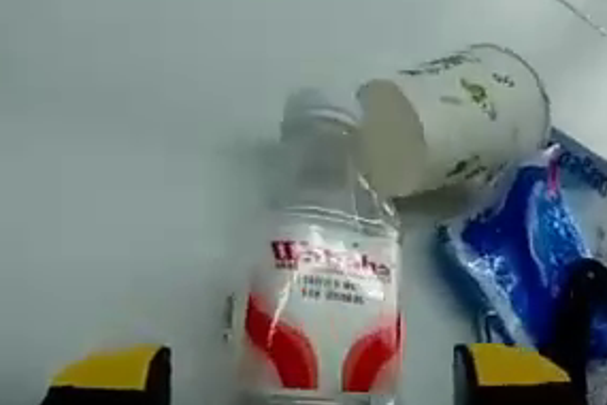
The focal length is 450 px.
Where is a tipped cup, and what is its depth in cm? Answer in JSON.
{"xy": [454, 120], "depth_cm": 17.7}
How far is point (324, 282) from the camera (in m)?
0.119
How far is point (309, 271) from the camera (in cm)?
12.0
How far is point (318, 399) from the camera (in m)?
0.104
